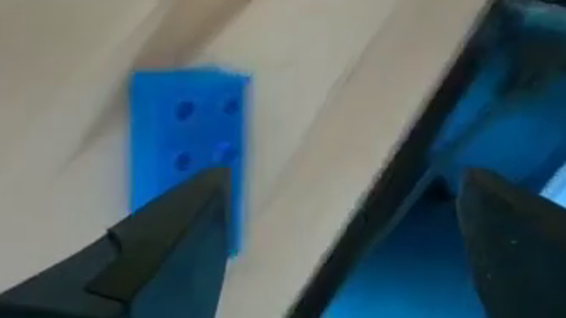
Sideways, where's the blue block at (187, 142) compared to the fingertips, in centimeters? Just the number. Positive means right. -4.4
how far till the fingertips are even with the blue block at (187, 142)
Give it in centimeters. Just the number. 5.2
